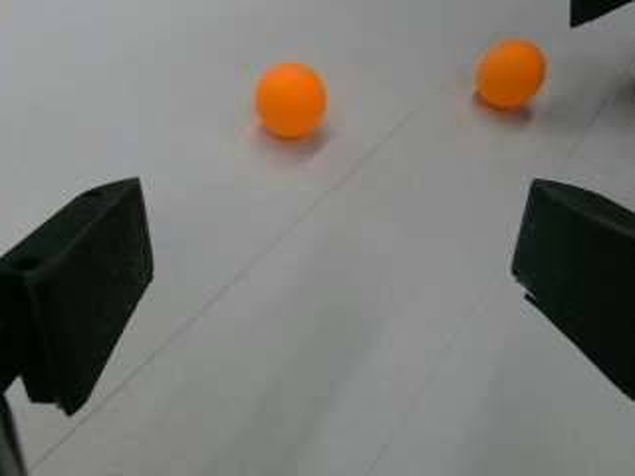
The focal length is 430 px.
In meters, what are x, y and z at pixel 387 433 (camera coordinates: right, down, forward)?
(0.027, 0.075, 0.165)

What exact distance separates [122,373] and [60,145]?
0.138 m

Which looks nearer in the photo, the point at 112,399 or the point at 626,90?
the point at 112,399

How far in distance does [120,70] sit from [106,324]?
0.248 m

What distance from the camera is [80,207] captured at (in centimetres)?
7.9

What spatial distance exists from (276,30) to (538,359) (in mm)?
274

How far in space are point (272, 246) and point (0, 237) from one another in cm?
12.7

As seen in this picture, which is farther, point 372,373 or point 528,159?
point 528,159

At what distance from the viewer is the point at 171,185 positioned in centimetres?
22.3

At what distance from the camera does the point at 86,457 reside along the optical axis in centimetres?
14.9

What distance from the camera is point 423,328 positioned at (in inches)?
7.56

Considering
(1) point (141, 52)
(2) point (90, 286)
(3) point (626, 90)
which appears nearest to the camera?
(2) point (90, 286)

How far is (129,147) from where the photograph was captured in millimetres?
236

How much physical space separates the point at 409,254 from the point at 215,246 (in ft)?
0.311

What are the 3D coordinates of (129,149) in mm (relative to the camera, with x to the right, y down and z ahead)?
(-104, -49, 235)

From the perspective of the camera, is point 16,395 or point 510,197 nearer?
point 16,395

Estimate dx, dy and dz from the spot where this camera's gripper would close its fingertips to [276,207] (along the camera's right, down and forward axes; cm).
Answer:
(-2.3, -1.1, 11.4)

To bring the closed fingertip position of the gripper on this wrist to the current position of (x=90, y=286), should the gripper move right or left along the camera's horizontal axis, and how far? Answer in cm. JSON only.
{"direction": "left", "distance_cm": 4.0}

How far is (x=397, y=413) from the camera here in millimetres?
170

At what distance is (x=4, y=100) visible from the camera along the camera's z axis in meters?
0.248

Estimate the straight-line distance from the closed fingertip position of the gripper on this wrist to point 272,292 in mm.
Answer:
94

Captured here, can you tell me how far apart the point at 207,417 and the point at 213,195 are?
4.32 inches

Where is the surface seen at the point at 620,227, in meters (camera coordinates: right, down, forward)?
(0.051, -0.002, 0.073)

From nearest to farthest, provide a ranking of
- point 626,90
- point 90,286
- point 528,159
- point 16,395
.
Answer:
1. point 90,286
2. point 16,395
3. point 528,159
4. point 626,90

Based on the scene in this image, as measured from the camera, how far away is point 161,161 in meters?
0.232

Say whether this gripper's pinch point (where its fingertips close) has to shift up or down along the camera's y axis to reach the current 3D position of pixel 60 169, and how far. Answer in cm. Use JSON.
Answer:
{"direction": "up", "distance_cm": 3.1}

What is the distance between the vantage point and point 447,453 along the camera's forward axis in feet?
0.535
